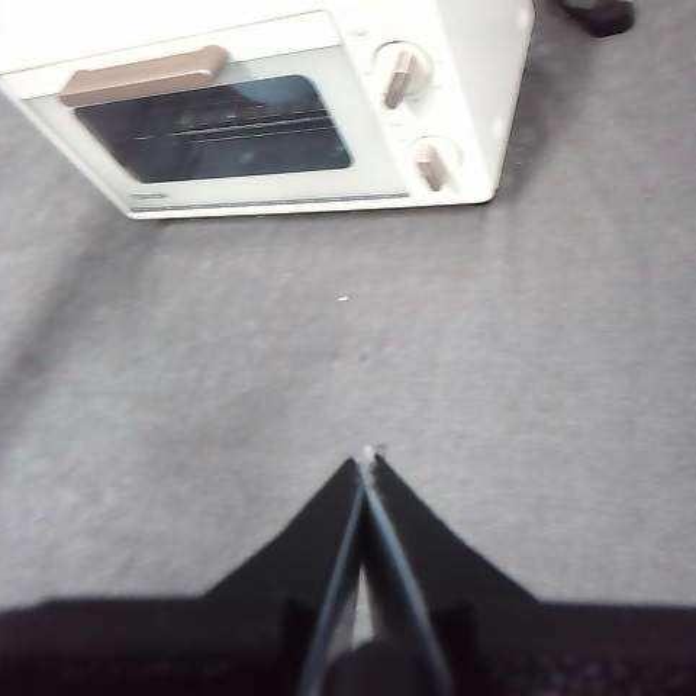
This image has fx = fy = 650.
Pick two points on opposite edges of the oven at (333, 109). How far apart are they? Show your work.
Real size ≈ 39.4 cm
Endpoints: (18, 109), (515, 109)
Size in the image = 515 − 18 = 497 px
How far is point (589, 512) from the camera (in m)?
0.381
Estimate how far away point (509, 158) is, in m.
0.537
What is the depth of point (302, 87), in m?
0.433
